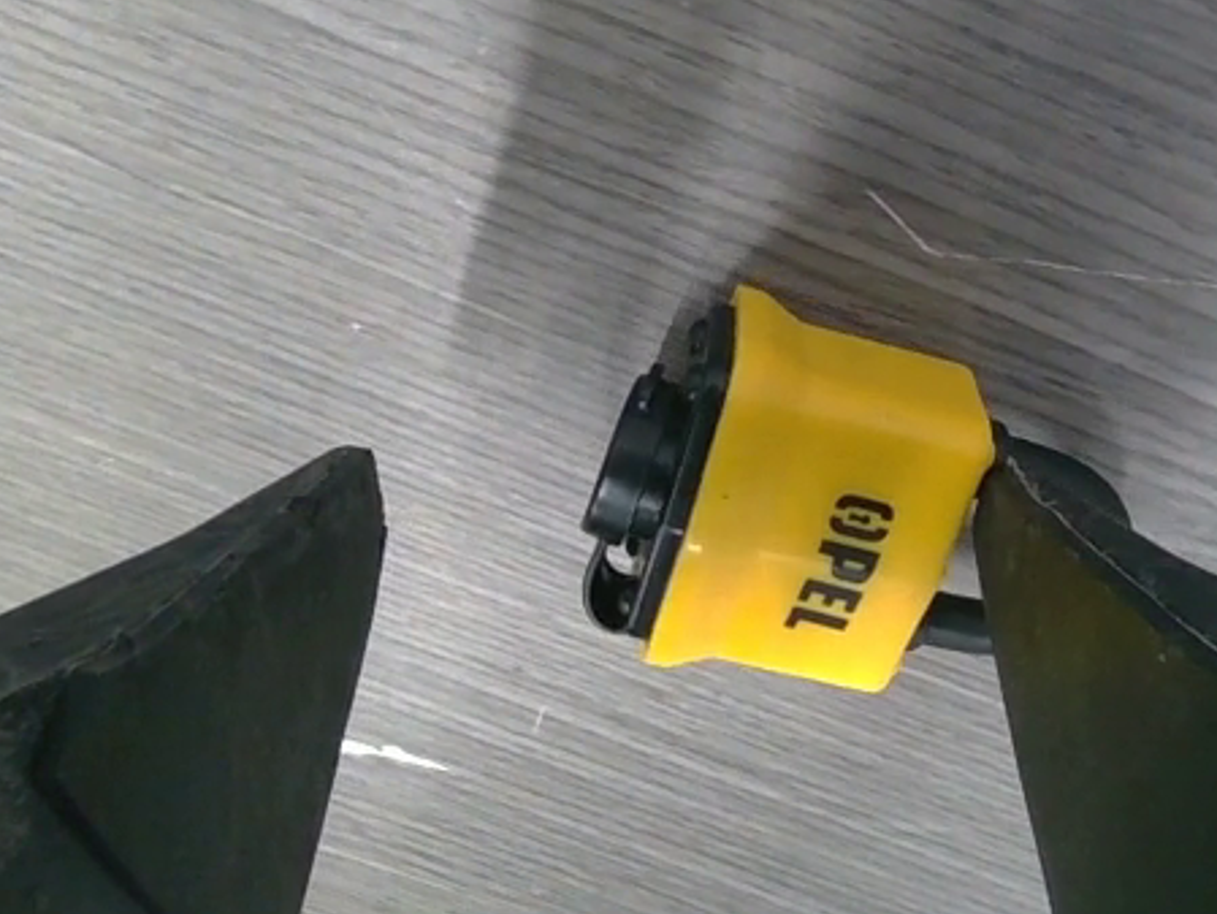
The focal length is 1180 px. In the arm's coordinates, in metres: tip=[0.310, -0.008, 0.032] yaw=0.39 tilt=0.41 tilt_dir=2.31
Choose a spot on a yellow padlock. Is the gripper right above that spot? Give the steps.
Yellow padlock: pixel (800, 457)
Spot straight below the gripper: (676, 483)
Gap right in the picture ≈ 0.015 m
Gap up in the picture ≈ 0.009 m
Picture right, in the arm's axes = (cos(yaw), sin(yaw)) = (cos(0.39), sin(0.39)) = (0.925, 0.380)
Picture up, in the arm's axes = (-sin(yaw), cos(yaw)) = (-0.380, 0.925)
Move = gap right · picture right + gap up · picture up = 0.015 · (0.925, 0.380) + 0.009 · (-0.380, 0.925) = (0.010, 0.014) m
Goal = tip + move = (0.310, -0.008) + (0.010, 0.014) = (0.320, 0.006) m
Length of the move = √(0.010² + 0.014²) = 0.017 m
Lined up (within 0.02 m)? 0.017 < 0.02, so yes
